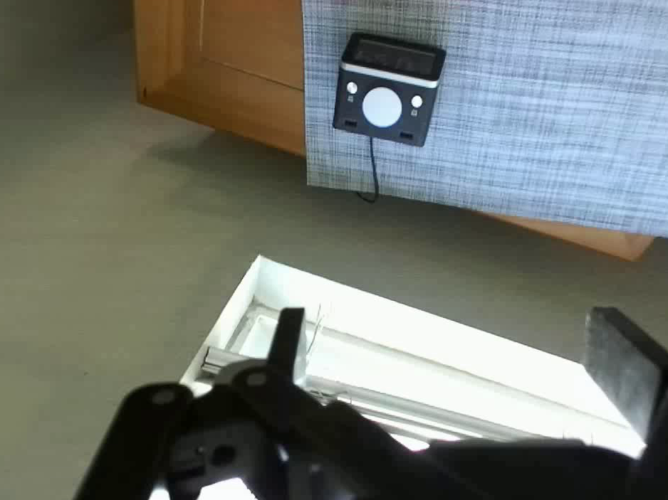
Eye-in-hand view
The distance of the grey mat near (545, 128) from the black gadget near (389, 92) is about 18.1 centimetres.
